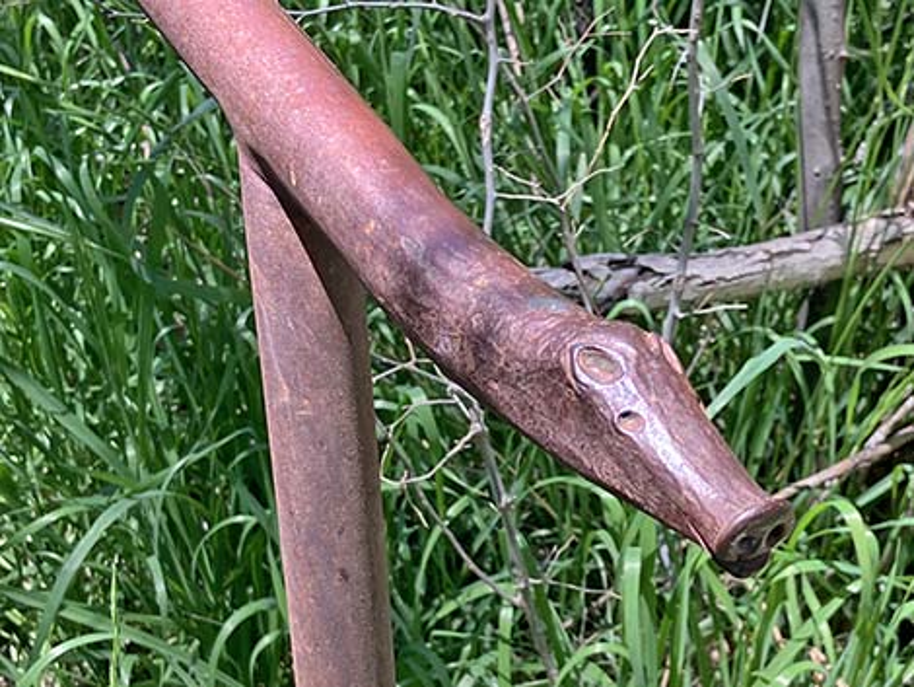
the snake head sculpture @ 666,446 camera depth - 44.6 in
